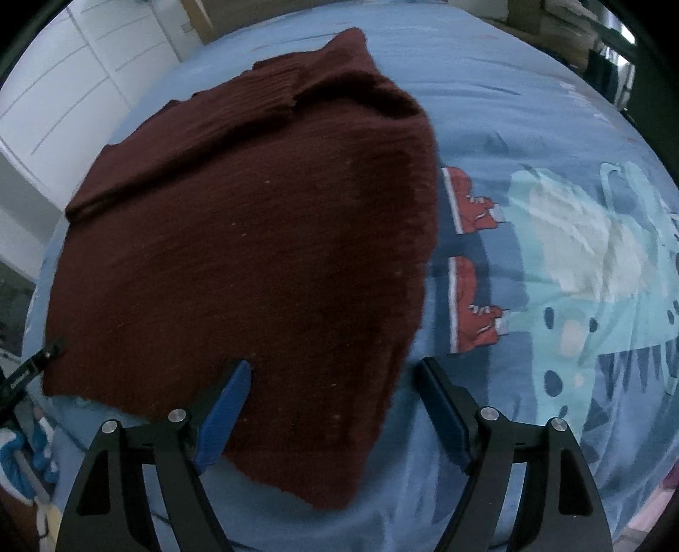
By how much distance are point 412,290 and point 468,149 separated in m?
0.117

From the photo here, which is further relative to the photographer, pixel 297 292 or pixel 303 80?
pixel 303 80

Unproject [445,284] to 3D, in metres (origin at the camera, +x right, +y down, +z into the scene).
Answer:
(0.053, -0.003, 0.116)

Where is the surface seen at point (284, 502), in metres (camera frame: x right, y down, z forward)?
(-0.026, 0.113, 0.103)

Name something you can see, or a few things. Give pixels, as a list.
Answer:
- pale green dinosaur (594,263)

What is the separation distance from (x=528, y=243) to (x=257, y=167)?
17.0 centimetres

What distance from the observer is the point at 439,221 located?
127 millimetres

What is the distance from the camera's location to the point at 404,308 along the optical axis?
100 mm

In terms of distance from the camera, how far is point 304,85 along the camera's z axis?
0.171 metres

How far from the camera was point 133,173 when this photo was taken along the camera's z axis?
19.4 cm

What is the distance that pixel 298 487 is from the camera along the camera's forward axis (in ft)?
0.317

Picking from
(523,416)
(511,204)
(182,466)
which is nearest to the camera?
(182,466)

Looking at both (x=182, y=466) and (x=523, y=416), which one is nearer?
(x=182, y=466)

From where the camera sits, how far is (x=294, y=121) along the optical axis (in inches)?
6.51

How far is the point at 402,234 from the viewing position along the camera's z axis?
10.7cm

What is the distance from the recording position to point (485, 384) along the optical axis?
0.098 meters

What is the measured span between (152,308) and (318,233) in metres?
0.115

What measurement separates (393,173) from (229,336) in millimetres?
113
